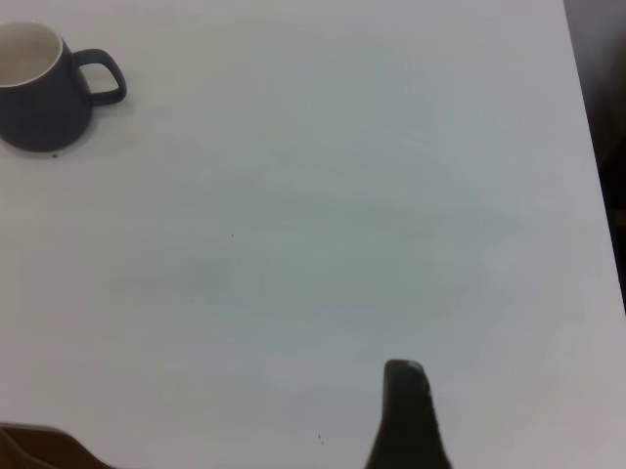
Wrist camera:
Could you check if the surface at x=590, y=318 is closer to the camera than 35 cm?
Nope
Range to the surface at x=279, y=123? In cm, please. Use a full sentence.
The surface at x=279, y=123 sits 58.7 cm from the camera.
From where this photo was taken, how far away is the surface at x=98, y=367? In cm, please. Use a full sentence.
The depth of the surface at x=98, y=367 is 46.6 cm.
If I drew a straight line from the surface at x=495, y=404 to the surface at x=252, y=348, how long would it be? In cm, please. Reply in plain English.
Straight-line distance, the surface at x=495, y=404 to the surface at x=252, y=348: 19.4 cm.
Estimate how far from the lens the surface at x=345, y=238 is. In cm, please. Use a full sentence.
Relative to the camera, the surface at x=345, y=238 sits at a depth of 52.8 cm.
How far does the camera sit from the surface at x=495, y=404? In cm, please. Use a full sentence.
The surface at x=495, y=404 lies at roughly 46.4 cm from the camera.
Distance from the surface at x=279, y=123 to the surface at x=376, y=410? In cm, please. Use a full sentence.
Taking depth into account, the surface at x=376, y=410 and the surface at x=279, y=123 are 29.0 cm apart.
